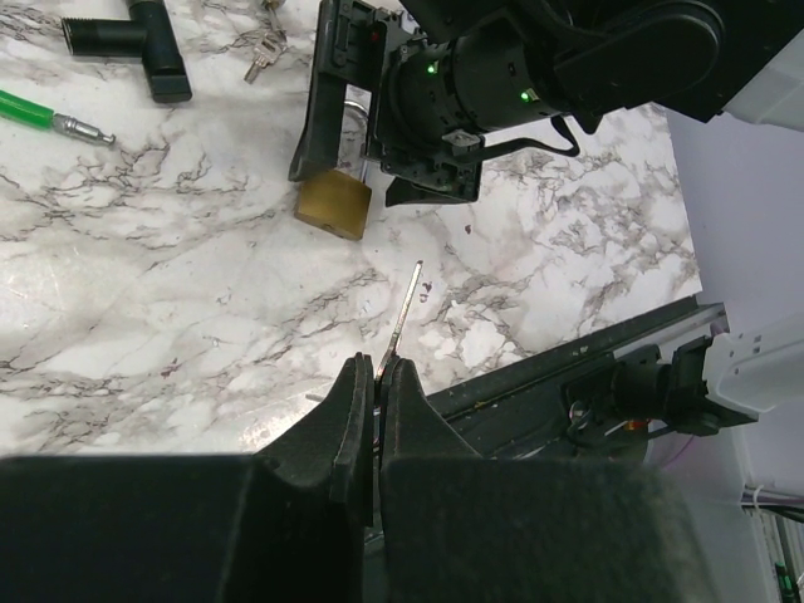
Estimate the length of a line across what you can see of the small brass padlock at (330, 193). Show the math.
Actual size ≈ 5.7 cm
Endpoints: (301, 187), (370, 203)
Apparent size = sqrt((370 - 301)^2 + (203 - 187)^2) = 71 px
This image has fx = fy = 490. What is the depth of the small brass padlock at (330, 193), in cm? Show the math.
Distance from the camera = focal length * actual size / apparent size = 490 * 5.7 / 71 = 39.3 cm
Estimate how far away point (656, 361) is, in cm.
63.5
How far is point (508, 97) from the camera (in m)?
0.235
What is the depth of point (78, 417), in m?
0.289
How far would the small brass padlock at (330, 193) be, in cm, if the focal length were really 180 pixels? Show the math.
Distance from the camera = focal length * actual size / apparent size = 180 * 5.7 / 71 = 14.5 cm
